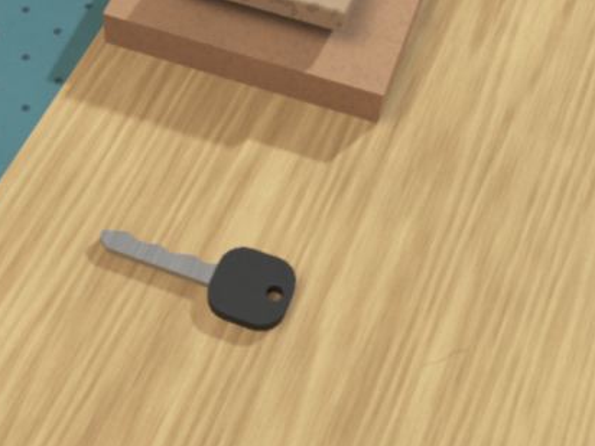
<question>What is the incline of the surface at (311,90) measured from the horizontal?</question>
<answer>90°</answer>
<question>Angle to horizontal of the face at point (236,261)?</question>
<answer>0°</answer>
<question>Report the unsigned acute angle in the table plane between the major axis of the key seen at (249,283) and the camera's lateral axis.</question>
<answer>19°</answer>
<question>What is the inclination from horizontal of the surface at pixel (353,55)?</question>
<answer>0°</answer>
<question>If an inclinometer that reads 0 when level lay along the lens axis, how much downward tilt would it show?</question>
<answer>57°</answer>
